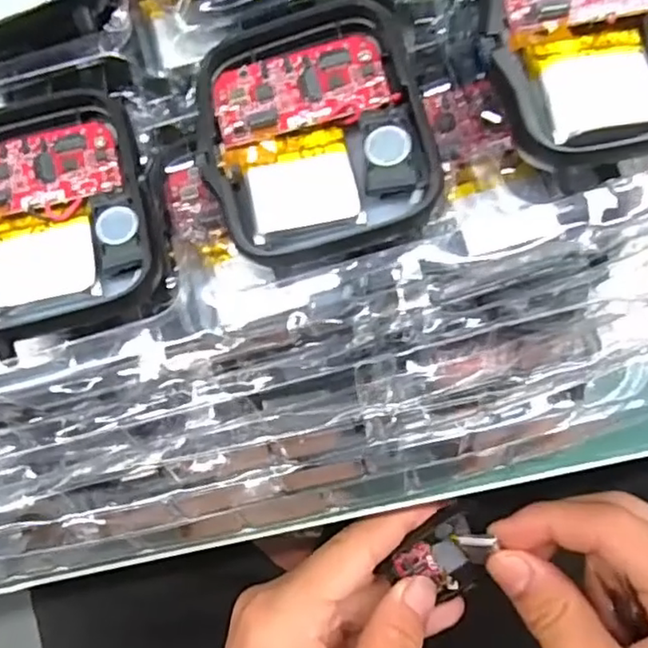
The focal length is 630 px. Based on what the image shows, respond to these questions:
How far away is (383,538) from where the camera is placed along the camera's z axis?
0.233 metres

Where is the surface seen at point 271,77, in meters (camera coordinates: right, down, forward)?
(-0.010, -0.044, 0.115)

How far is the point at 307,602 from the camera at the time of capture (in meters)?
0.211

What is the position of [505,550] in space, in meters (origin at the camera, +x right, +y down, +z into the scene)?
(0.068, 0.087, 0.240)

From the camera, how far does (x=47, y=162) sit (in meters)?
0.114

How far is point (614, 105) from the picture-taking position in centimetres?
10.8

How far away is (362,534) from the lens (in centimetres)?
22.9

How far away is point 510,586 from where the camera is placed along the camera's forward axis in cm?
23.8

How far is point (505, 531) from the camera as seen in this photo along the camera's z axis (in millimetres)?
240

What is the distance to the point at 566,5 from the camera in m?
0.108

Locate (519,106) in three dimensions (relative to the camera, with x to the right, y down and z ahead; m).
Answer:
(0.031, -0.034, 0.104)

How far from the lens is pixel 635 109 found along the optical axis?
10.8 cm
